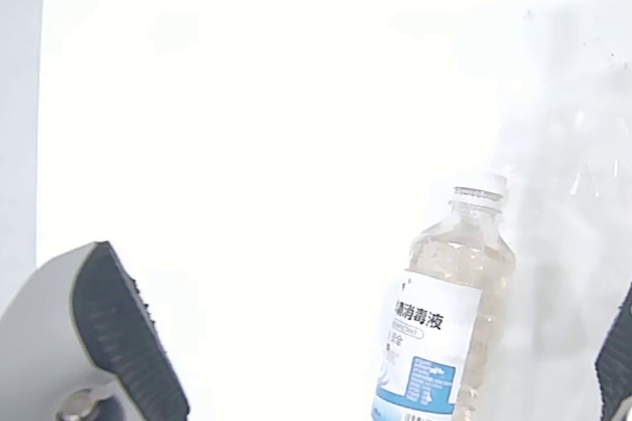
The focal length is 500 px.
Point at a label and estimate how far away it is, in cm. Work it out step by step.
Location: (427, 340)
Edges: (383, 350), (463, 369)
Apparent span = √((463 − 383)² + (369 − 350)²) = 82 px
Physical span ≈ 4.6 cm
Depth = focal length × physical span / apparent span = 500 × 4.6 / 82 = 28.0 cm
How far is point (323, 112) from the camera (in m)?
0.342
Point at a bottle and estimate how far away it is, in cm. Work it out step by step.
Location: (460, 267)
Edges: (393, 315), (495, 339)
Apparent span = √((495 − 393)² + (339 − 315)²) = 105 px
Physical span ≈ 5.9 cm
Depth = focal length × physical span / apparent span = 500 × 5.9 / 105 = 28.1 cm
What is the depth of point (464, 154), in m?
0.333
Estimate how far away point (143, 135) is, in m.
0.353
